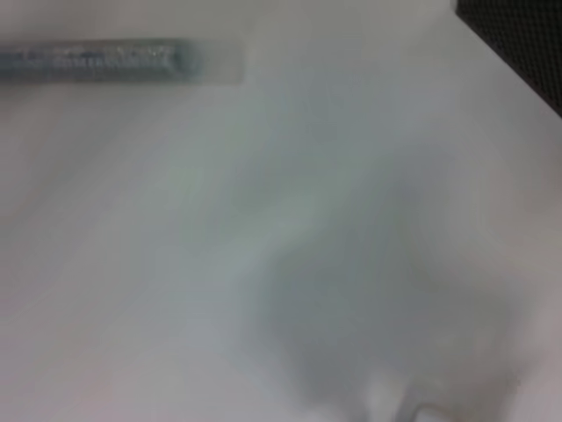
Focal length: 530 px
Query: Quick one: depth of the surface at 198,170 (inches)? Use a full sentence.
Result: From the lens, the surface at 198,170 is about 8.0 in away.
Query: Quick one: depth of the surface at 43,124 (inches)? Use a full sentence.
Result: From the lens, the surface at 43,124 is about 8.5 in away.
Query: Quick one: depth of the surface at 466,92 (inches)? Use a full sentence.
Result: From the lens, the surface at 466,92 is about 7.3 in away.
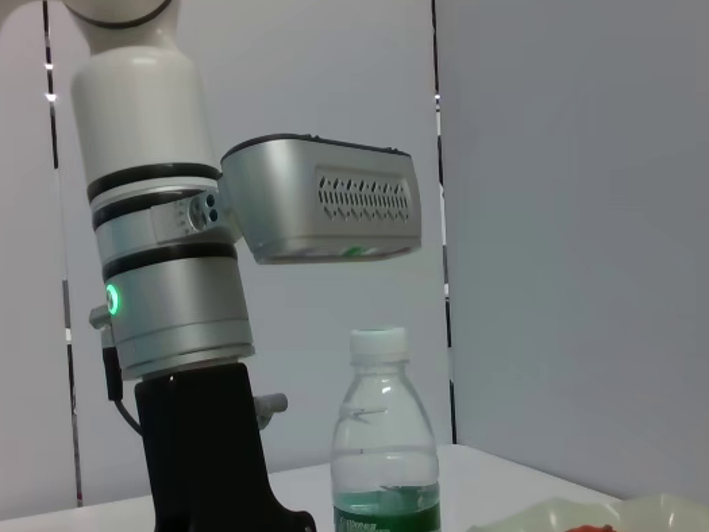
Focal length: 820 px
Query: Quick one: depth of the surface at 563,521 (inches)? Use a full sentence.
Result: From the lens, the surface at 563,521 is about 19.6 in away.
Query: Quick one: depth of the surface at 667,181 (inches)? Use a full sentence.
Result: From the lens, the surface at 667,181 is about 25.4 in away.
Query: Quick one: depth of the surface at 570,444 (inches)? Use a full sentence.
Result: From the lens, the surface at 570,444 is about 29.7 in away.
